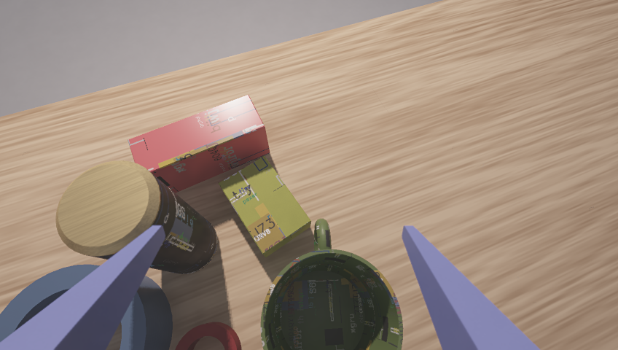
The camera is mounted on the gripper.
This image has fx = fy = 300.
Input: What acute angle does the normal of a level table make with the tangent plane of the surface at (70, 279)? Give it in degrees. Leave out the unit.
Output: 90
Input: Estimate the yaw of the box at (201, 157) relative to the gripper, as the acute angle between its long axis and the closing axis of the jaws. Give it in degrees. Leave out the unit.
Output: 27
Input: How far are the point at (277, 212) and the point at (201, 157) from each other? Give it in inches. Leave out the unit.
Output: 3.3
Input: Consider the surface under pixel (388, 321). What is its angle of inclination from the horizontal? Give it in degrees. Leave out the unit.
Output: 89
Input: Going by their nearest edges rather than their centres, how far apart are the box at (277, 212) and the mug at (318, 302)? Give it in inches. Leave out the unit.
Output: 0.4
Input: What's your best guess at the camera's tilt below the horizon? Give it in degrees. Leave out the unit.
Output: 67
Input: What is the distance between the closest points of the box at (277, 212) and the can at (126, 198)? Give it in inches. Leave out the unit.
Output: 1.0
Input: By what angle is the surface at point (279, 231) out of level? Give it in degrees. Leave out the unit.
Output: 0
